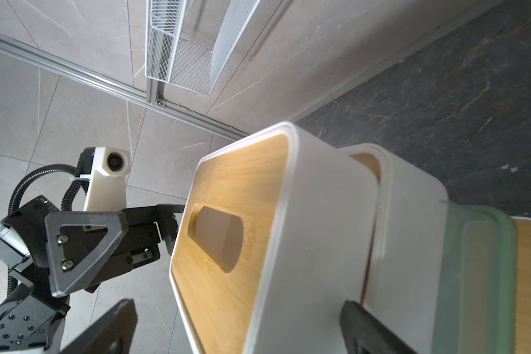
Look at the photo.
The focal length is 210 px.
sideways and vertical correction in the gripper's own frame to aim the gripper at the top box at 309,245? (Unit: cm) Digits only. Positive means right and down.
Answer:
(+2.8, -2.9)
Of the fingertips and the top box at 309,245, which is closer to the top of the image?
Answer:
the top box at 309,245
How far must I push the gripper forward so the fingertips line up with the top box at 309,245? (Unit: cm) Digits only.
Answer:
0.7
